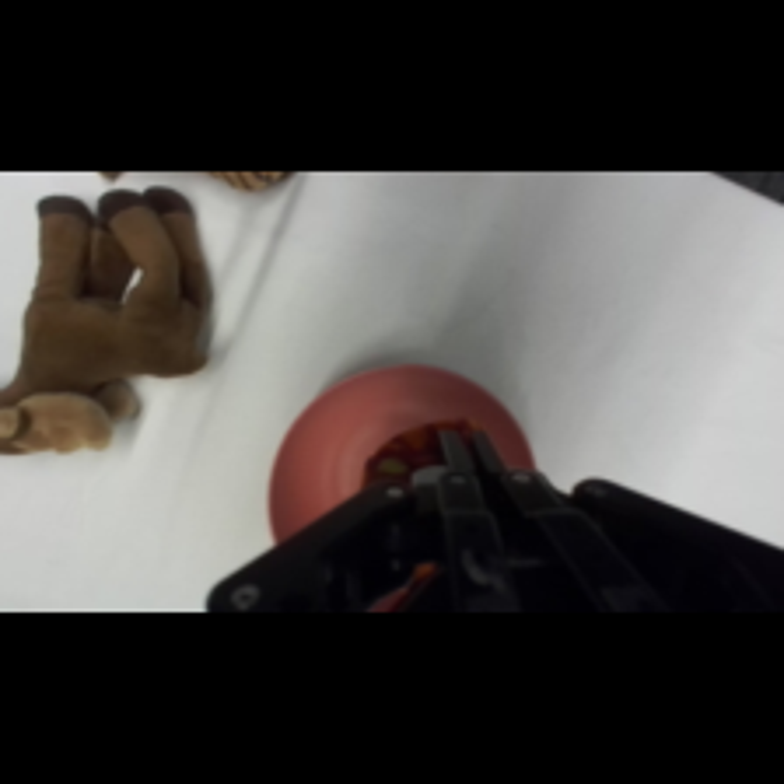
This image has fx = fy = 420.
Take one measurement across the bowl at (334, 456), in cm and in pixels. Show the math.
True size ≈ 14.9 cm
Edges: (275, 470), (500, 403)
Size in pixels = √((500 − 275)² + (470 − 403)²) = 235 px
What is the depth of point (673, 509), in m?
0.108
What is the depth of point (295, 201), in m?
0.305
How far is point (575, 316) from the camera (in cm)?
32.1
